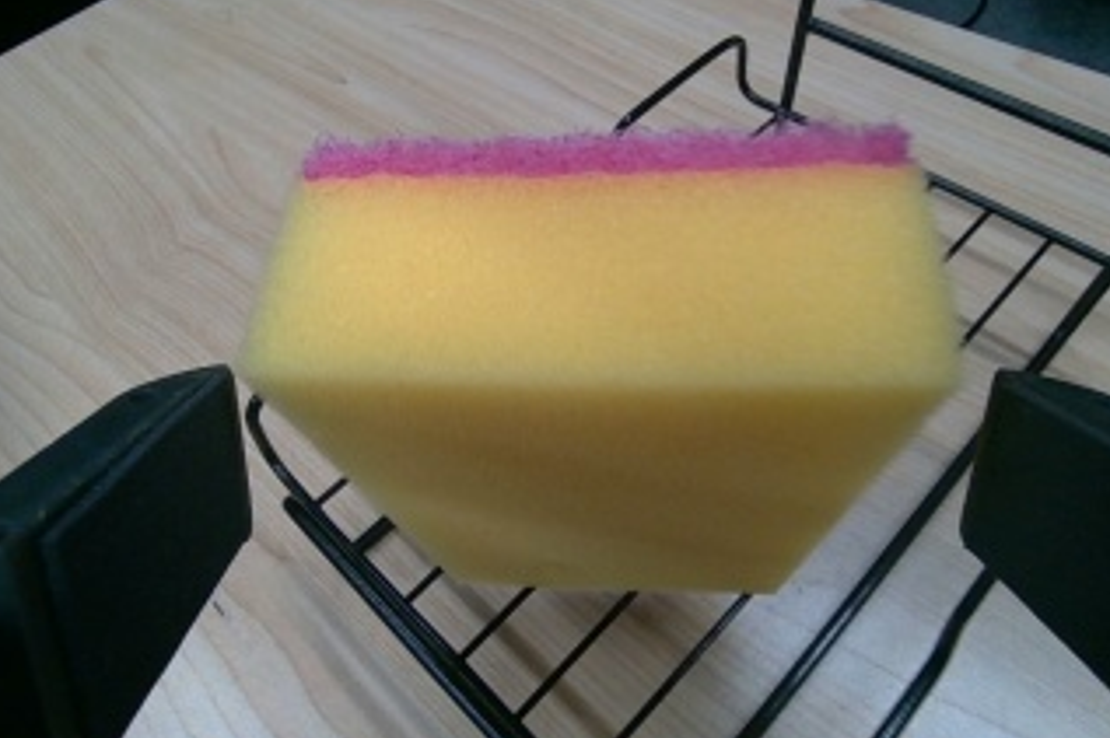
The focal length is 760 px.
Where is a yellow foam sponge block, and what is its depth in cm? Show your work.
Pixel: (600, 337)
Endpoints: (246, 374), (953, 354)
Size in the image = √((953 - 246)² + (374 - 354)²) = 707 px
Actual size ≈ 6.8 cm
Depth = focal length · actual size / size in the image = 760 · 6.8 / 707 = 7.3 cm
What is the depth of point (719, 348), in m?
0.071
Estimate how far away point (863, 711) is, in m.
0.177
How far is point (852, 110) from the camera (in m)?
0.298
